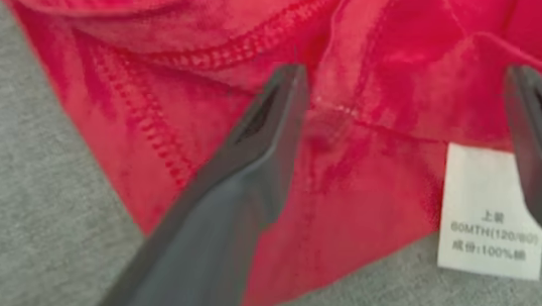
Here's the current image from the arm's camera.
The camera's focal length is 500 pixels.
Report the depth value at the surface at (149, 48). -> about 12.3 centimetres
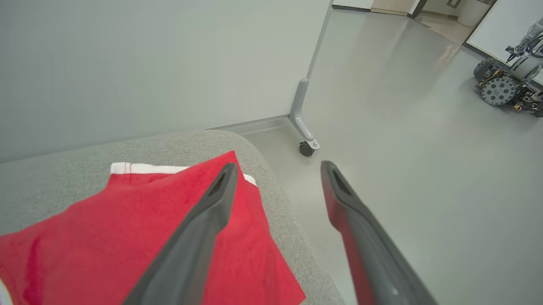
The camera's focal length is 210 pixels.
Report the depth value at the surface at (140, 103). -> about 55.3 centimetres
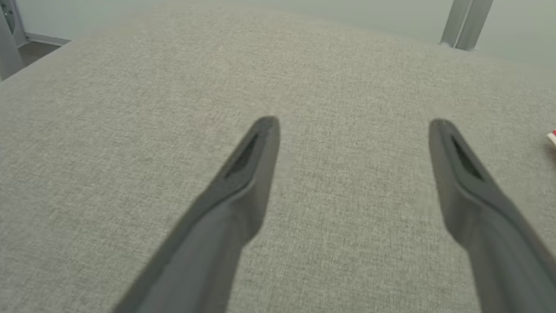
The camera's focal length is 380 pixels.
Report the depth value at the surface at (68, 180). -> about 25.0 centimetres
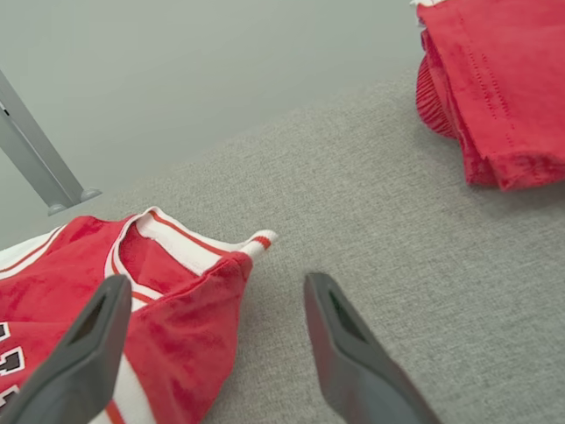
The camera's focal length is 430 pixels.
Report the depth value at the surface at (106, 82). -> about 63.6 centimetres
